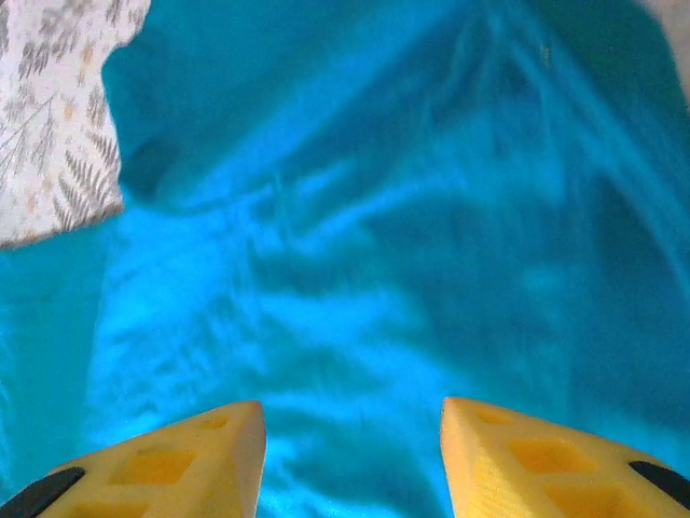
Operator: Tell me the distance between the camera and point (398, 501). I need it in inches.
Robot: 6.7 in
Operator: Need to know if point (323, 355) is further from the camera than point (240, 464). (yes/no)
Robot: Yes
Operator: How far away does point (316, 206) sit from the point where this was shot? I need it in inches.
Robot: 7.0 in
Operator: Need depth of point (295, 119) from the camera. I need it in inches.
Robot: 6.9 in
